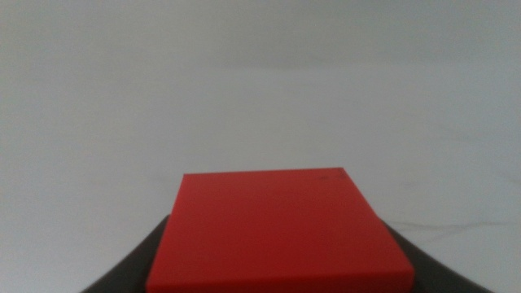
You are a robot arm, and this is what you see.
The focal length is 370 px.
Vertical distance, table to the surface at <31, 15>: 0.0cm
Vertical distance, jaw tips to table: 8.8cm
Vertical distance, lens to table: 19.7cm
